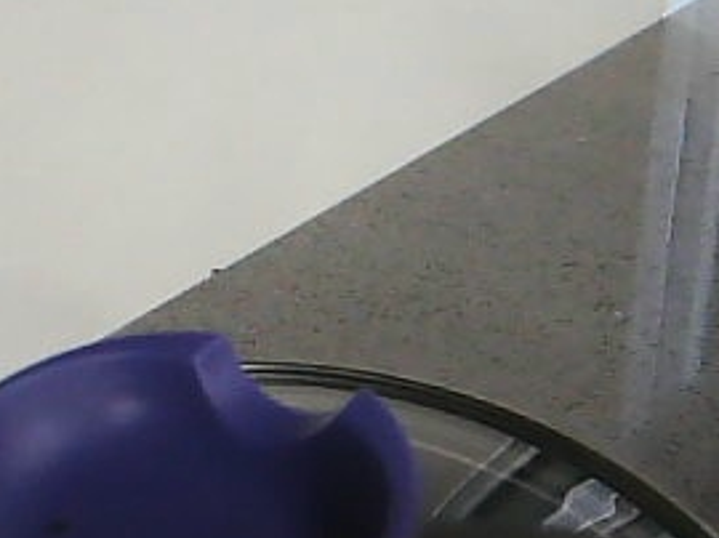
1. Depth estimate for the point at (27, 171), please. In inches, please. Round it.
18 in or so.
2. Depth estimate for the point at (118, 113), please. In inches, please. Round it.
18 in or so.
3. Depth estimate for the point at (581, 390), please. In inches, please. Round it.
19 in or so.
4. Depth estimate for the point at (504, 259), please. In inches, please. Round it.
22 in or so.
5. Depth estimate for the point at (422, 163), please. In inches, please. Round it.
25 in or so.
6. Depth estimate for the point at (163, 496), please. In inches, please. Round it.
7 in or so.
